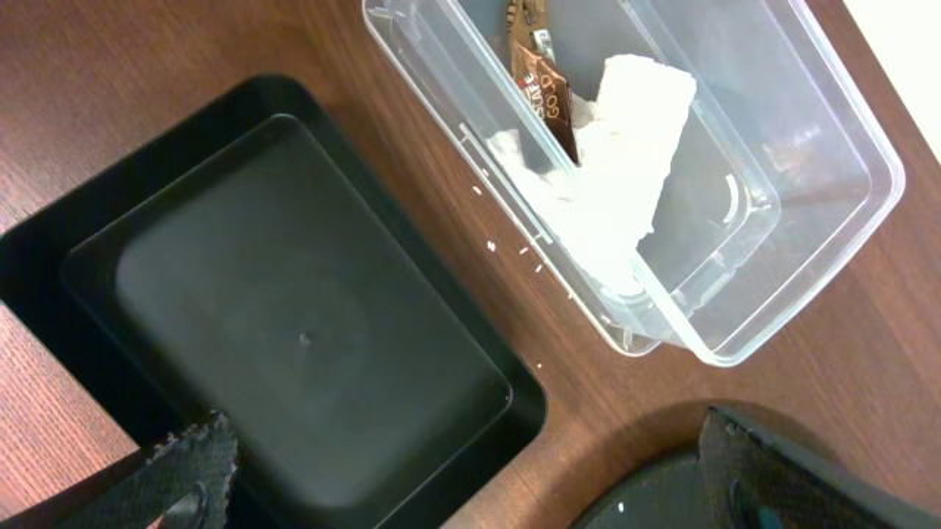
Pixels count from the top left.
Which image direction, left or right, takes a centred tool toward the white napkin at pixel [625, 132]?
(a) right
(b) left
(a)

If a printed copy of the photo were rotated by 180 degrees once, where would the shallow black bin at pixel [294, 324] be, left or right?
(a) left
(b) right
(b)

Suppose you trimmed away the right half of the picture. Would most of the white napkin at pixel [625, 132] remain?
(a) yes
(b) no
(b)

